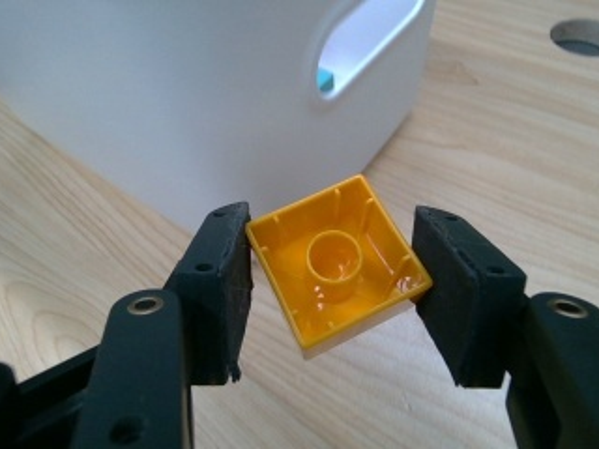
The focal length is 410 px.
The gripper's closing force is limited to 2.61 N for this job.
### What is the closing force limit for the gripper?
The closing force limit is 2.61 N.

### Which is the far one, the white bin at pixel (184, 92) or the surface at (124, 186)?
the surface at (124, 186)

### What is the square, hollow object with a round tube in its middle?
It is an orange-yellow plastic toy building block.

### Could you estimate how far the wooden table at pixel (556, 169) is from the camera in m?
0.230 metres

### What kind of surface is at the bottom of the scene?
A light wood-grain tabletop

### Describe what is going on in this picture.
A black two-fingered gripper is at a hollow orange-yellow plastic block, which sits tilted between its fingers with the open underside showing. Behind it, a white container with an oval handle opening stands on a light wood-grain surface. There is a round hole in the surface near the top right corner.

